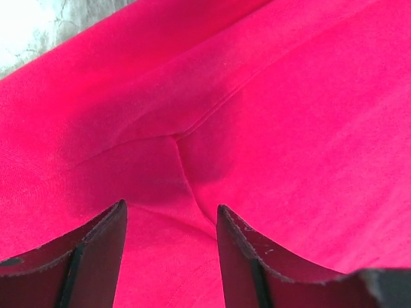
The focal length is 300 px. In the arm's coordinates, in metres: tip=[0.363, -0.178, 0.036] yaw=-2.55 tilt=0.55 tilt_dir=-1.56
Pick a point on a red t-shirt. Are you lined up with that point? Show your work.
Red t-shirt: pixel (282, 106)
Where the gripper would land: (162, 194)
Error right in the picture: about 0.071 m
Error up in the picture: about 0.044 m
Picture right, in the arm's axes = (cos(yaw), sin(yaw)) = (cos(-2.55), sin(-2.55)) = (-0.830, -0.558)
Picture up, in the arm's axes = (-sin(yaw), cos(yaw)) = (0.558, -0.830)
Move = error right * picture right + error up * picture up = 0.071 * (-0.830, -0.558) + 0.044 * (0.558, -0.830) = (-0.034, -0.076) m
Goal = tip + move = (0.363, -0.178) + (-0.034, -0.076) = (0.329, -0.254) m
Length of the move = sqrt((-0.034)^2 + (-0.076)^2) = 0.083 m
Lined up (within 0.02 m)? 0.083 >= 0.02, so no
